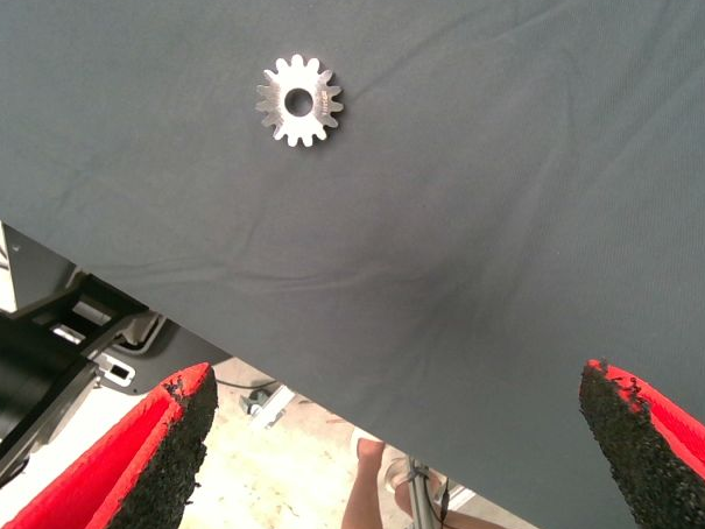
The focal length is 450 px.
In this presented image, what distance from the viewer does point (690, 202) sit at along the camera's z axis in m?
0.297

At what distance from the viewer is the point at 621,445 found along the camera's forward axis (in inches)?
3.29

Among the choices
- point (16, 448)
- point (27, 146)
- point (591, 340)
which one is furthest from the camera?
point (16, 448)

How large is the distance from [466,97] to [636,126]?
0.367 ft

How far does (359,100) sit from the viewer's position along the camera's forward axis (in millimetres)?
276

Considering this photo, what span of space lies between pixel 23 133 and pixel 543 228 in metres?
0.353

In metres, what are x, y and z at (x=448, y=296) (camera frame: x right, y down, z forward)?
(0.071, 0.024, 0.333)

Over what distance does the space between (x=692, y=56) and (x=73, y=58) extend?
37.4cm

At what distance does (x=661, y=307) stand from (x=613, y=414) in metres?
0.305

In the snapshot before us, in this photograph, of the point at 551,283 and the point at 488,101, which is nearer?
the point at 488,101

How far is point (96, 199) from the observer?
30.7 cm

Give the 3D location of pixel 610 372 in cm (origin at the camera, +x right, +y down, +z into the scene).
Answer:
(5.1, 2.1, 8.8)

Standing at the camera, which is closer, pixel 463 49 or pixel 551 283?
pixel 463 49

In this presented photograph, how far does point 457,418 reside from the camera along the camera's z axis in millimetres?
380

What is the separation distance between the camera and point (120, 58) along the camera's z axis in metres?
0.269

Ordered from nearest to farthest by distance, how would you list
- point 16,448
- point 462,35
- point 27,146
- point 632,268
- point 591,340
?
point 462,35 < point 27,146 < point 632,268 < point 591,340 < point 16,448

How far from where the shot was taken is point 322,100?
0.887ft

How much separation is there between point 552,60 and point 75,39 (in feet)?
0.942

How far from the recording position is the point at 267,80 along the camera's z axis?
0.271 meters

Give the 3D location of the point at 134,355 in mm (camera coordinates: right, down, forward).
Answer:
(-468, 196, 968)

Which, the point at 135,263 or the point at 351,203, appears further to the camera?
the point at 135,263

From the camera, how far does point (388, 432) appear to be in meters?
0.389

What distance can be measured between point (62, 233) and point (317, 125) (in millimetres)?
200
